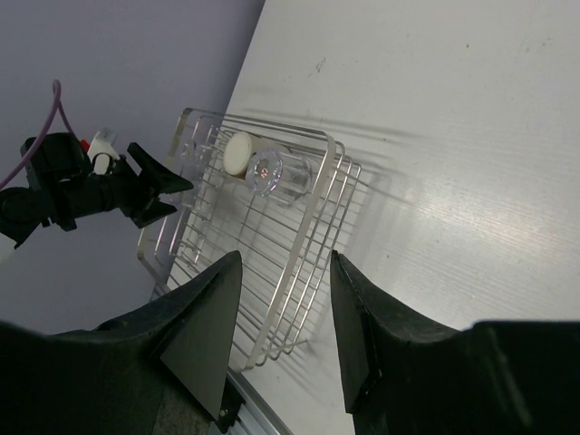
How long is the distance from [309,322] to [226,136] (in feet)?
1.453

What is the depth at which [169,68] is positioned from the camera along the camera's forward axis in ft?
2.369

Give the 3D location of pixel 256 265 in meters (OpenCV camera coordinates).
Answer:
(-0.069, 0.086, 0.607)

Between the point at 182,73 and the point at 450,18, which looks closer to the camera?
the point at 450,18

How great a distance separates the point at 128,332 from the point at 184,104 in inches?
30.47

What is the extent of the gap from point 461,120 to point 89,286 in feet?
2.489

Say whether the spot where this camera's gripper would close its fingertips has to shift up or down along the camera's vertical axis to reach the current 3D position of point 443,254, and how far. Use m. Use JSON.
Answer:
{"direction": "down", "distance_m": 0.025}

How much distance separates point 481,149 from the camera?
0.387 metres

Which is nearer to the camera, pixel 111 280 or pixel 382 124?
pixel 382 124

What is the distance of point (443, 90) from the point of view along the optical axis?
1.416 ft

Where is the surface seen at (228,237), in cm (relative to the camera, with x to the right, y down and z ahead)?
(-13.1, 4.3, 68.0)

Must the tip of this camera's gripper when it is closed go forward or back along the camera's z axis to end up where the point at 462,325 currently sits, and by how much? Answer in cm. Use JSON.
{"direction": "forward", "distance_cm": 21.6}

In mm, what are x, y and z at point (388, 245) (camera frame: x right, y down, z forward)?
(114, 37, 444)

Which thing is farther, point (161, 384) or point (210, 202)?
point (210, 202)

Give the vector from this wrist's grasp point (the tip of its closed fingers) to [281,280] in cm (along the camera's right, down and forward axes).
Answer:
(-1.3, 5.6, 25.9)

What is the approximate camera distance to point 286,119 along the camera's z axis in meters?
0.630

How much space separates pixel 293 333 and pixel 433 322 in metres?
0.469

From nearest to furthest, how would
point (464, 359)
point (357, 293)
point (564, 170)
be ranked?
point (464, 359) < point (357, 293) < point (564, 170)

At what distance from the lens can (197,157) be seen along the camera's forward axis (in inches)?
26.55

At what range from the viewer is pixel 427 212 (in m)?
0.416

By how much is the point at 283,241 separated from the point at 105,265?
0.429m

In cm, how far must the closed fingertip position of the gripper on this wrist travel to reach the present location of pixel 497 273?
29.1

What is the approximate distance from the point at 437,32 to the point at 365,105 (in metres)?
0.127

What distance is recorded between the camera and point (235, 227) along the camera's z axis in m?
0.672

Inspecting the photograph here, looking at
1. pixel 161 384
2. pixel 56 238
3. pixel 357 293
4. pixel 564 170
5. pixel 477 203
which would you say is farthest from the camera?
pixel 56 238

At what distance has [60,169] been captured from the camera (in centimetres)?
48.3

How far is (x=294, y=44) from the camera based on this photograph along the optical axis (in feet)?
2.165
